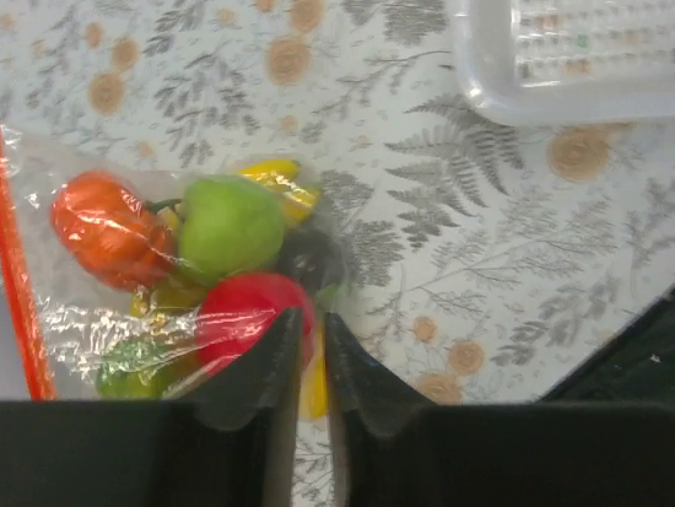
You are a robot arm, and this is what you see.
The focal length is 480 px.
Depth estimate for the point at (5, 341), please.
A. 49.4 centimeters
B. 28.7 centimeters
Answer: A
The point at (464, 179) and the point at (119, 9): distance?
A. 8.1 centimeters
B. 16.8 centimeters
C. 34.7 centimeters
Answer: C
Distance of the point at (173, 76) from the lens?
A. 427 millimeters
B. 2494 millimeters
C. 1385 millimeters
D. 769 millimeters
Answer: A
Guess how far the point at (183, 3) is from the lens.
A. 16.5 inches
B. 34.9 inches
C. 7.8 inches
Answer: A
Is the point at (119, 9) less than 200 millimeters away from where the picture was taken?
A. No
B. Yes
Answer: A
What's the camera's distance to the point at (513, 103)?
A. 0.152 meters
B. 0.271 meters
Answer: B
